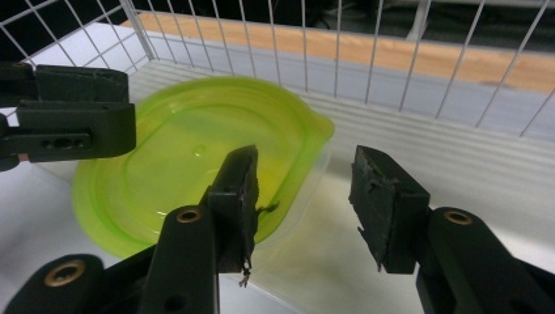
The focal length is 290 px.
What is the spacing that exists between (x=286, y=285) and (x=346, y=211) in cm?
5.4

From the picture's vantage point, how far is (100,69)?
0.149 meters

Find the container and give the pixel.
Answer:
(162, 162)

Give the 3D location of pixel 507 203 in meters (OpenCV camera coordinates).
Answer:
(0.127, 0.026, 0.155)

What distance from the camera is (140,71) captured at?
0.299 m

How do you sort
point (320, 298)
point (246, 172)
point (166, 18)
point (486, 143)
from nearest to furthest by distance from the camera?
point (246, 172), point (320, 298), point (486, 143), point (166, 18)

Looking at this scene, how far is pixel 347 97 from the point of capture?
0.761 ft

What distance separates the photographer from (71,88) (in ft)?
0.477

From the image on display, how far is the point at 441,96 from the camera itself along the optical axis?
8.99 inches

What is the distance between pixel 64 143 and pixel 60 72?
6.9 cm

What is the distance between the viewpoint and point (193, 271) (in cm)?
5.0

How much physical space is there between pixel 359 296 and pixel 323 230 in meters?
0.037

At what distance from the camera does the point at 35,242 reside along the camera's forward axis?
0.630 ft

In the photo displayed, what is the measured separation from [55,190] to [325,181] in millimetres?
209

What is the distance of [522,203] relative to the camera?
0.154 metres

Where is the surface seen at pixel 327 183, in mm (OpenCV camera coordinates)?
(32, 17, 179)

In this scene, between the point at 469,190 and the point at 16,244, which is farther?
the point at 16,244

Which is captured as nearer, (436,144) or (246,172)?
(246,172)
